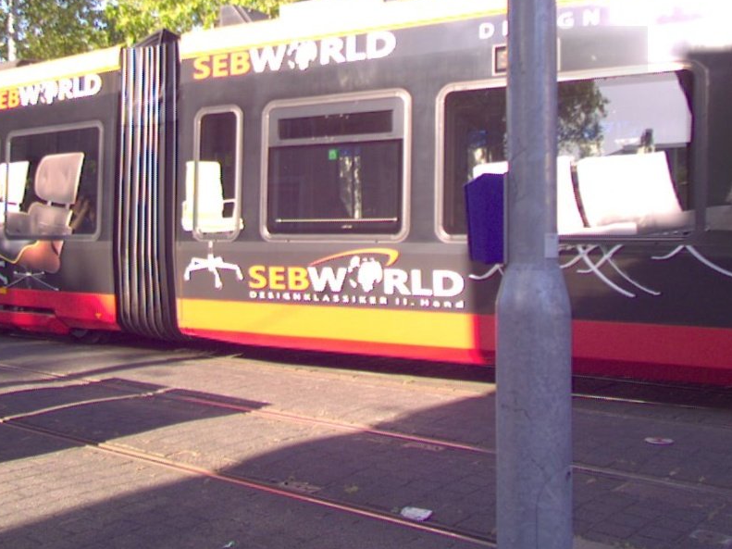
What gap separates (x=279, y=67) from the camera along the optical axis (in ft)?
27.6

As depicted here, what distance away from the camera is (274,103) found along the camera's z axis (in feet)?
27.8

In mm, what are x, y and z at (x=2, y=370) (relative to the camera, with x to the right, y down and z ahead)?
(-3602, 925, 8934)

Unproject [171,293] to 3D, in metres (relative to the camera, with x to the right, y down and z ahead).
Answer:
(-1.99, 0.19, 9.29)

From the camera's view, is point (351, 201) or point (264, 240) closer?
point (264, 240)

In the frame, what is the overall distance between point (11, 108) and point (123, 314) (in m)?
3.14

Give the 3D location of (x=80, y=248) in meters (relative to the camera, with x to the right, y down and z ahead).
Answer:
(-3.13, -0.27, 9.87)

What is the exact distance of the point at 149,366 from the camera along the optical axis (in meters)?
9.17

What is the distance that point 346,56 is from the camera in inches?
318

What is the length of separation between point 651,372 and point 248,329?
359cm

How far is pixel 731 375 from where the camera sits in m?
6.71

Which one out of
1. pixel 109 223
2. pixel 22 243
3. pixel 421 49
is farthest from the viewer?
pixel 22 243

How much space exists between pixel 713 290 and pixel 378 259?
2.63 m

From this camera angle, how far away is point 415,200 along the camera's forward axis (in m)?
10.3

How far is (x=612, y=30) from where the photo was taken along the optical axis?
6966 mm

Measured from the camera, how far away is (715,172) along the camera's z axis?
6.63m

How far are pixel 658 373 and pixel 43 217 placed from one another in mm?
6904

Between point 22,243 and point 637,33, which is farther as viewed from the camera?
point 22,243

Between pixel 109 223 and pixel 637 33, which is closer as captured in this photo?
pixel 637 33

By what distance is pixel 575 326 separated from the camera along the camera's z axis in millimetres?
7154

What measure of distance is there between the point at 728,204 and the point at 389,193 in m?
3.98

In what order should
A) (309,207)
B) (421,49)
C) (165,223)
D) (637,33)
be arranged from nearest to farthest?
1. (637,33)
2. (421,49)
3. (309,207)
4. (165,223)

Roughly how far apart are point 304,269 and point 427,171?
263cm
